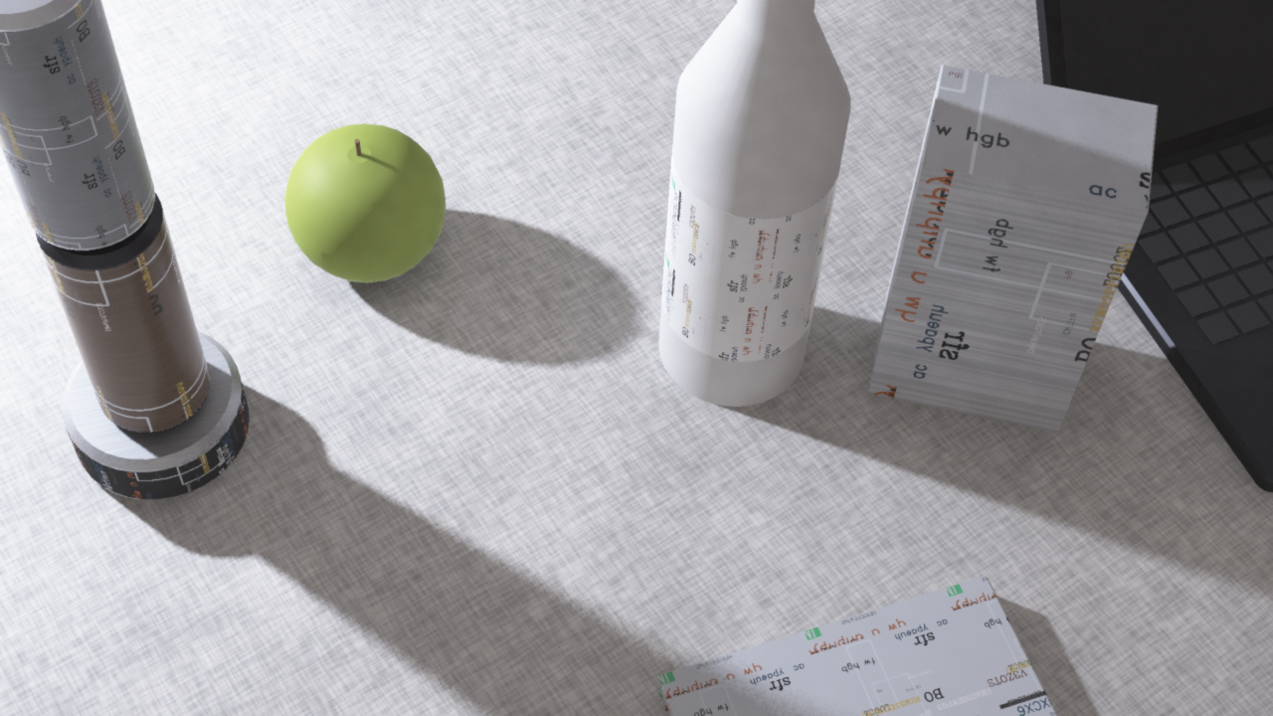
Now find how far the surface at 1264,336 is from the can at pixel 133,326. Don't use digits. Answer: fifty-six centimetres
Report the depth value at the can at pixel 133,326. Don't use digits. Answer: seventy-nine centimetres
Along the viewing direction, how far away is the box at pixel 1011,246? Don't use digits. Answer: eighty-two centimetres
